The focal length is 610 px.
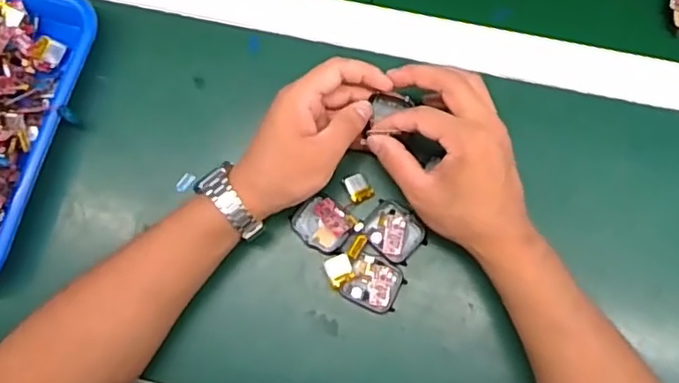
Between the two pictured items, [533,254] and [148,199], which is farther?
[148,199]

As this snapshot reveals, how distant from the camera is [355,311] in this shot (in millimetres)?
461

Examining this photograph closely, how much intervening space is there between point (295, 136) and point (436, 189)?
0.335 feet

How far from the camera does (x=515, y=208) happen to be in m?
0.404

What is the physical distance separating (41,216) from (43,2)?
17.8cm

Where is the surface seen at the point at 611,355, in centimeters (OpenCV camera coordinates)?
(17.2, 10.3, 38.4)

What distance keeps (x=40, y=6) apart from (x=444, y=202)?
370mm

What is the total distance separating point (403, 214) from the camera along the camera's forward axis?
46.6cm

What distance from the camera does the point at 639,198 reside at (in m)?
0.465

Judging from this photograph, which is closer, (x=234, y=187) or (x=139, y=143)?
(x=234, y=187)

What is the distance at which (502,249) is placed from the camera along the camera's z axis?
1.328 feet

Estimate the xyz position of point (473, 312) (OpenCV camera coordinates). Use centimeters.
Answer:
(10.1, 9.1, 45.6)

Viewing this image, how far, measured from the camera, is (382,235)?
46.2 cm

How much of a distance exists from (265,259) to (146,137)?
0.142 metres

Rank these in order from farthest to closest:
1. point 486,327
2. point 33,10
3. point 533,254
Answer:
point 33,10, point 486,327, point 533,254

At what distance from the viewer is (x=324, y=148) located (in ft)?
1.388

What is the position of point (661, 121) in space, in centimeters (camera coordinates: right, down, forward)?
(25.1, -5.5, 47.2)

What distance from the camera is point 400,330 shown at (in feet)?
1.501

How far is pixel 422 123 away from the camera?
1.361ft

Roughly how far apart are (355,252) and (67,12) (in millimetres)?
310

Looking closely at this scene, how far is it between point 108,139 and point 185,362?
0.189 metres

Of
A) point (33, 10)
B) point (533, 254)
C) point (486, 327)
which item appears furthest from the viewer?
point (33, 10)

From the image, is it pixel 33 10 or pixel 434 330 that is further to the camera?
pixel 33 10
